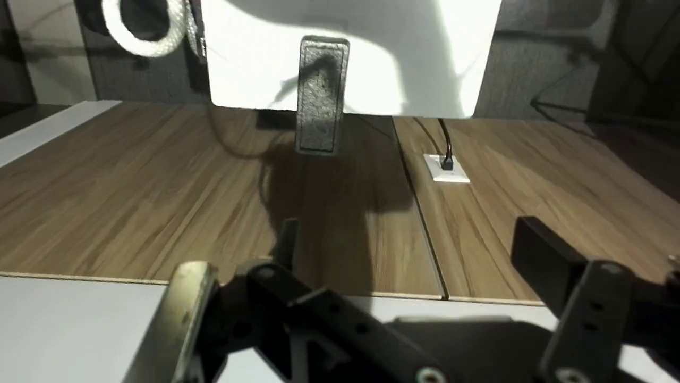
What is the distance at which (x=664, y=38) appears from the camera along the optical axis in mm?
1192

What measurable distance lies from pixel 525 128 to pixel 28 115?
157.6 centimetres

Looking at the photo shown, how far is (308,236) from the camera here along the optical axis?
27.27 inches

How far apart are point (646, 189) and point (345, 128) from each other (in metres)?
0.780

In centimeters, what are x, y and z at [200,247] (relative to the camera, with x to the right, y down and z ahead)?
(-23.3, 9.2, 65.1)

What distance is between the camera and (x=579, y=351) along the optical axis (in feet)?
0.249

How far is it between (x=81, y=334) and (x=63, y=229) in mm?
274

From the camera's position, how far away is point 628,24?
1.183 metres

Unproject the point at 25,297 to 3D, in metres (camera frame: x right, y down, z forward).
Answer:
(-0.434, 0.146, 0.539)

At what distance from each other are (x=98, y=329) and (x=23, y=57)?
1.292 metres

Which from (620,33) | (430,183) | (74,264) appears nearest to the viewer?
(74,264)

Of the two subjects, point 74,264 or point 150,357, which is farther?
point 74,264

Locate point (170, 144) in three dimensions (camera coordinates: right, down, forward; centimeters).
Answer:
(-44.7, -12.4, 103.1)

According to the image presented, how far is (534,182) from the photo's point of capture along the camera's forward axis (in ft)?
3.022

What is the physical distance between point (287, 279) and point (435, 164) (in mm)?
919

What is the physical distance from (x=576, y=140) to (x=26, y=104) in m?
1.795

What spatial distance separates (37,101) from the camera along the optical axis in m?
1.380

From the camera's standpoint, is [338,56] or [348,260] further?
[348,260]

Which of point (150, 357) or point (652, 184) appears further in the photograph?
point (652, 184)

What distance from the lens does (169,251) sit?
63.9cm

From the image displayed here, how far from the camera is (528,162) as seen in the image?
1022 millimetres

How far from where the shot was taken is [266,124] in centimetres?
120.3

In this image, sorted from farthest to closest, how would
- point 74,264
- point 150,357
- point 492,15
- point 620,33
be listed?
1. point 620,33
2. point 74,264
3. point 492,15
4. point 150,357
